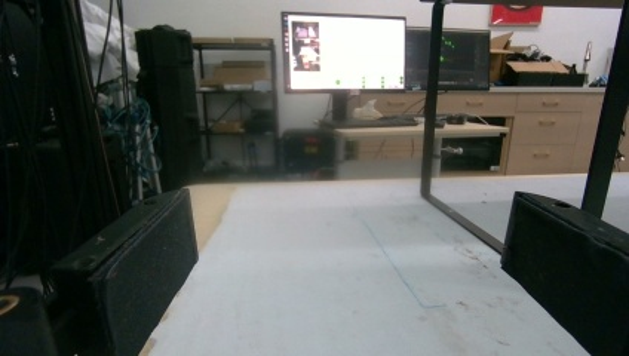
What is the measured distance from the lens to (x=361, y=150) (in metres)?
1.792

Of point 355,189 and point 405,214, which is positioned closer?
point 405,214

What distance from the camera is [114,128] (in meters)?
1.857

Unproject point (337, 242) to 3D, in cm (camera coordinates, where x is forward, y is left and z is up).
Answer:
(24.7, -1.9, -5.0)

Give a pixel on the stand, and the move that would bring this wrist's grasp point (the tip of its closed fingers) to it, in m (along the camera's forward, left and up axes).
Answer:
[432, 111], offset (0.226, -0.115, 0.076)

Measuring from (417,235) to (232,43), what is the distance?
110.94 inches

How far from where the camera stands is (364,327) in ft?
0.515

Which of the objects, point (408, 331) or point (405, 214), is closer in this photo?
point (408, 331)

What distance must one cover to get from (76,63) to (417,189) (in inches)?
38.61

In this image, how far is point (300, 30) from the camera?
1.477 metres

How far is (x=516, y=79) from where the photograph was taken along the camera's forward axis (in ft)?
8.358

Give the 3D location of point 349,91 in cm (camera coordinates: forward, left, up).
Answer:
(156.6, -17.6, 42.1)

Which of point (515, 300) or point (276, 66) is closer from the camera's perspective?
point (515, 300)

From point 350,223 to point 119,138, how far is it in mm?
1791

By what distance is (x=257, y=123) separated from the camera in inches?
117.09

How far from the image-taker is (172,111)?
83.57 inches

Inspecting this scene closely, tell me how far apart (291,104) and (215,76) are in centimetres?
73.8

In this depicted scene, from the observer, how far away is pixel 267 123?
9.884ft
